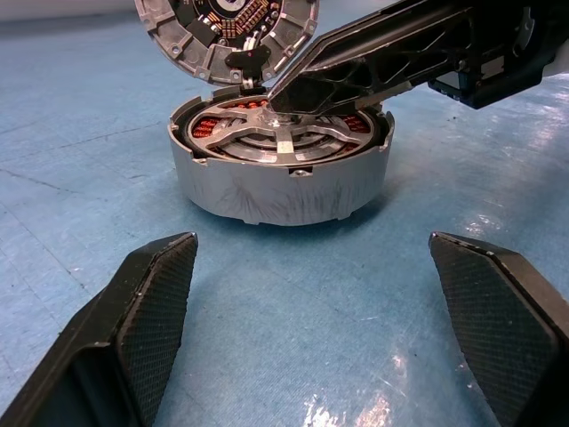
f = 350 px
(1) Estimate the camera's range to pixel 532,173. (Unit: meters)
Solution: 0.183m
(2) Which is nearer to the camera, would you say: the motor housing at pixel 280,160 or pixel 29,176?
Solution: The motor housing at pixel 280,160
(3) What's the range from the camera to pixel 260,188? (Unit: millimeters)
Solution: 120mm
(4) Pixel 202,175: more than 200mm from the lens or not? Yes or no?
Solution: No
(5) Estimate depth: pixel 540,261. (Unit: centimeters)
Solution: 13.1cm
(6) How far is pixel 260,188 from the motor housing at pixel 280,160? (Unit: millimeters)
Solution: 12mm
